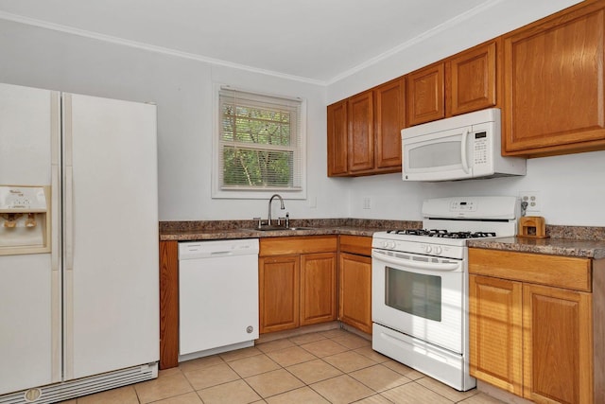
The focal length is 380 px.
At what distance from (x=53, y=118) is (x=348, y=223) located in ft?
9.35

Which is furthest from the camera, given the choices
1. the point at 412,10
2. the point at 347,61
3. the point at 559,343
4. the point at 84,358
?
the point at 347,61

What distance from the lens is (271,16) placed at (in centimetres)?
272

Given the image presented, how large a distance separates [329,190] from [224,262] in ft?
5.34

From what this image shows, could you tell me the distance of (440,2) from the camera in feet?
8.37

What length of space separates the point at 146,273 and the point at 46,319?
1.89ft

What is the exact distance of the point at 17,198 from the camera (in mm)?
2086

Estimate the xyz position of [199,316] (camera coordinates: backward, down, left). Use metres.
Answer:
(-2.76, 0.83, 0.75)

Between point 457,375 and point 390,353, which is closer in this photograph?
point 457,375

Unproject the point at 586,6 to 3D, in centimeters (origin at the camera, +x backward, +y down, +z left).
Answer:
(-201, -104, -150)

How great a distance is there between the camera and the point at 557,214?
2.37 m

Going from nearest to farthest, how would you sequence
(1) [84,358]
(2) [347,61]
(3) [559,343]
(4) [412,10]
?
1. (3) [559,343]
2. (1) [84,358]
3. (4) [412,10]
4. (2) [347,61]

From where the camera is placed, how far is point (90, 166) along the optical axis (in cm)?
230

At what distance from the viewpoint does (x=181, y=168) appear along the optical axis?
329cm

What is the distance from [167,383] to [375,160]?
2.37 m

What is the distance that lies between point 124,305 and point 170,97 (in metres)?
1.78

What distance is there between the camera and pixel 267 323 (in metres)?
3.09

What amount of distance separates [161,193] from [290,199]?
1.26 meters

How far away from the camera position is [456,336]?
2275 mm

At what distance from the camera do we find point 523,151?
7.63 feet

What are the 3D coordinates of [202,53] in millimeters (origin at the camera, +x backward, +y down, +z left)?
(-3342, -1306, 877)

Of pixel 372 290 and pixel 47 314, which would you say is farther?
pixel 372 290
